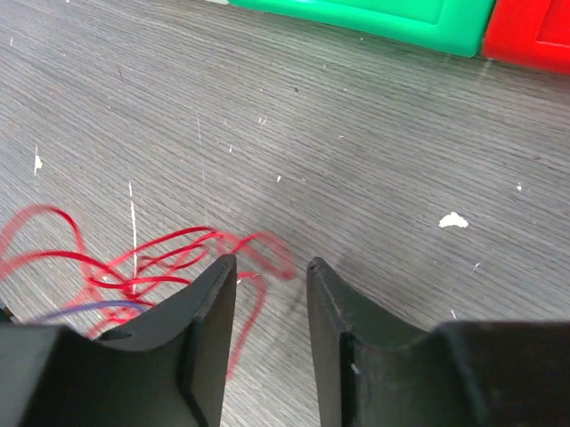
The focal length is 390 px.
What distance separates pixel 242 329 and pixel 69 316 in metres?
0.128

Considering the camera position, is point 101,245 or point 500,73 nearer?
point 500,73

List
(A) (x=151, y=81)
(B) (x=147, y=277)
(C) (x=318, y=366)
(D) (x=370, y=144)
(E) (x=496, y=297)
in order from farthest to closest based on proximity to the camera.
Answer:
(A) (x=151, y=81) > (B) (x=147, y=277) > (D) (x=370, y=144) > (E) (x=496, y=297) > (C) (x=318, y=366)

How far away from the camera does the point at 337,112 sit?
0.188 meters

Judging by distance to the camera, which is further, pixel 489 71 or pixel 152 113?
pixel 152 113

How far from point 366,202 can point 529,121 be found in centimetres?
7.1

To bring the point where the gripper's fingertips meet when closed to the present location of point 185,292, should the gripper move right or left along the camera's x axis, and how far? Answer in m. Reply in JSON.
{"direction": "left", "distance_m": 0.021}

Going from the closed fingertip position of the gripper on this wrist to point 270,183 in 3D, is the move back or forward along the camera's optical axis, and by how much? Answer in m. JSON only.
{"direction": "forward", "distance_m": 0.048}

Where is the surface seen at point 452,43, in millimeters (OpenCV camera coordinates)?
(61, -62, 141)

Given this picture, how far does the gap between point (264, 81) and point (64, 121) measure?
162 millimetres

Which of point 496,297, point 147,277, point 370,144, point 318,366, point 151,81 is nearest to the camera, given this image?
point 318,366

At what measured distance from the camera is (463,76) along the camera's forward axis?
6.55 inches

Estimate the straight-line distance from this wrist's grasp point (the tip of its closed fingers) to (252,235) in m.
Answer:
0.049

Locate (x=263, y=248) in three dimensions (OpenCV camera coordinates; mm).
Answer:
(-11, 18, 193)

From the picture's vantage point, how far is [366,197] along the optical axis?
176 millimetres

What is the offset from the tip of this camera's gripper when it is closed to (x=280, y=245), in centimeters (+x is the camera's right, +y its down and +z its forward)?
(0.4, -0.4, 4.0)

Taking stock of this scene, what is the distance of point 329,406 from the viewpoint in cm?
9.2

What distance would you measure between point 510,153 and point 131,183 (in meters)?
0.203

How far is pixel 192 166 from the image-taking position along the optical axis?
21.9cm

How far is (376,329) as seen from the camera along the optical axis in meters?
0.078

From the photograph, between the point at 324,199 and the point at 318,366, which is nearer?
the point at 318,366

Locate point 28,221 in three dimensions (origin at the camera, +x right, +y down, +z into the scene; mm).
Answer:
(-186, 5, 273)

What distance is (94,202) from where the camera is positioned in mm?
247

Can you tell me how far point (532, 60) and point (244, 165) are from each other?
0.430 feet

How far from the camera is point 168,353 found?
0.060 meters

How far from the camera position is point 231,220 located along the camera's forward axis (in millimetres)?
203
